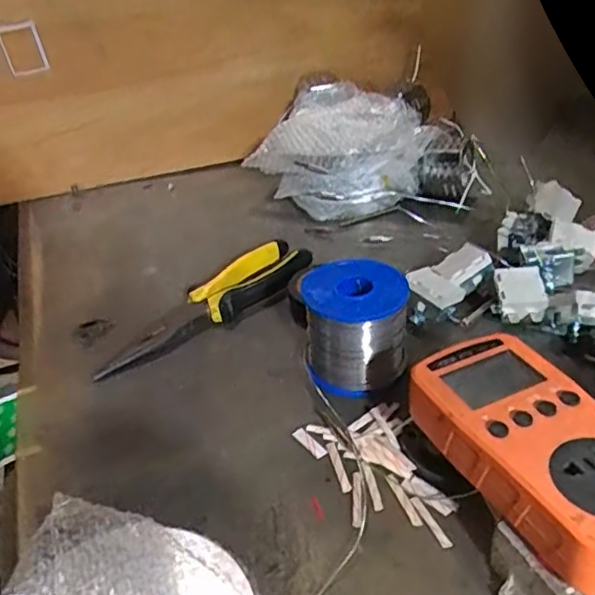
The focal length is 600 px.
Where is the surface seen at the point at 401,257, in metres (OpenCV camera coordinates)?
(0.094, -0.036, 0.545)

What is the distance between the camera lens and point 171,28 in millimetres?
619

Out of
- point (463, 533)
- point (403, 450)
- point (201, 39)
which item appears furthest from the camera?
point (201, 39)

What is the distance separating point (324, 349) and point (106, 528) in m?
0.172

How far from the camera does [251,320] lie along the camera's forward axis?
0.460 m

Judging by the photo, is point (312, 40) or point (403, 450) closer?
point (403, 450)

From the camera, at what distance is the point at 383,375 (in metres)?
0.387

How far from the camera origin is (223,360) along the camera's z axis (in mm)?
416

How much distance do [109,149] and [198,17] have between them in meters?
0.167

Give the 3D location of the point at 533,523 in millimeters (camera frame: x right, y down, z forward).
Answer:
(97, 93, 248)

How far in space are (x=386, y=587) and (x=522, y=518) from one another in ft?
0.242

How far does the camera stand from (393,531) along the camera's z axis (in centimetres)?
30.7

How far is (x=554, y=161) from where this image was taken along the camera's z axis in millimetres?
633

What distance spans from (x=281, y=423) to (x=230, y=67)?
0.469m

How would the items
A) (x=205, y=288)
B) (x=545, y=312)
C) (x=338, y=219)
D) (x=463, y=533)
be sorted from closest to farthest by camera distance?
(x=463, y=533)
(x=545, y=312)
(x=205, y=288)
(x=338, y=219)

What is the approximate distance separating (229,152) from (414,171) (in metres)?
0.245

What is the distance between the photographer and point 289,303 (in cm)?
47.1

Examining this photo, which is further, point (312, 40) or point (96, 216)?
point (312, 40)

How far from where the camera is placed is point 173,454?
34.3 centimetres

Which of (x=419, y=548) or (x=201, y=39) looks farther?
(x=201, y=39)

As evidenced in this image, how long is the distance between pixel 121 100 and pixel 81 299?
240mm

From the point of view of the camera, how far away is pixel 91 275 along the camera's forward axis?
0.516 m

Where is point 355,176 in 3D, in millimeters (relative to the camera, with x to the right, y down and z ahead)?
(55, -116, 576)
